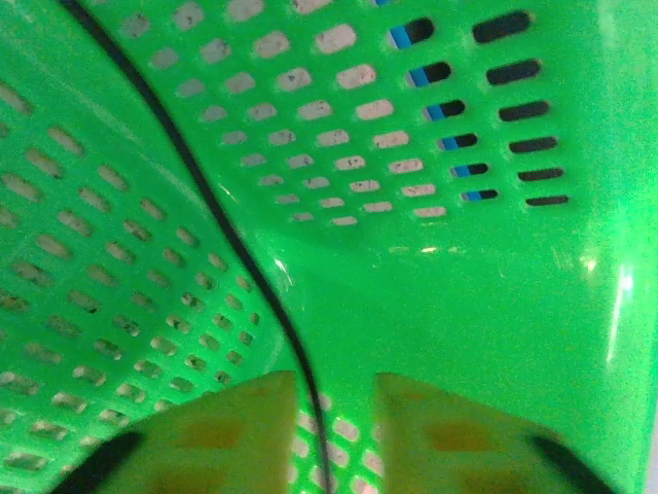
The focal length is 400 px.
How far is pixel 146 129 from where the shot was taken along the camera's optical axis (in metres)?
0.093

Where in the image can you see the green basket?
(463, 309)

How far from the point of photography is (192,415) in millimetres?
69

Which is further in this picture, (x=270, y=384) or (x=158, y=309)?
(x=158, y=309)

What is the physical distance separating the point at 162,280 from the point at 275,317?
39 millimetres

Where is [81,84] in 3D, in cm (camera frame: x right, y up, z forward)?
(-5.2, 3.4, 8.4)

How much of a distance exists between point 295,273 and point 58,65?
76mm

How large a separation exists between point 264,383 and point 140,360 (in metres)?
0.040

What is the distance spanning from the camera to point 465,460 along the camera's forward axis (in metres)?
0.057

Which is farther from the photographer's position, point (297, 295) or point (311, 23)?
point (297, 295)

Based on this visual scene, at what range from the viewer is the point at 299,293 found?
0.124m

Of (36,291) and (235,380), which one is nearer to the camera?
(36,291)

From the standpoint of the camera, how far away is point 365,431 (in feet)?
0.377

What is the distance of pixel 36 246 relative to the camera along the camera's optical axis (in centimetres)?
8.2

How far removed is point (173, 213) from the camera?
0.103 m

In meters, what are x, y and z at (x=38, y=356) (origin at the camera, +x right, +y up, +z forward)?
(-0.062, -0.024, 0.085)

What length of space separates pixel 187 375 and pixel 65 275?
1.65 inches

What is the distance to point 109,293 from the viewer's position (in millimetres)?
94
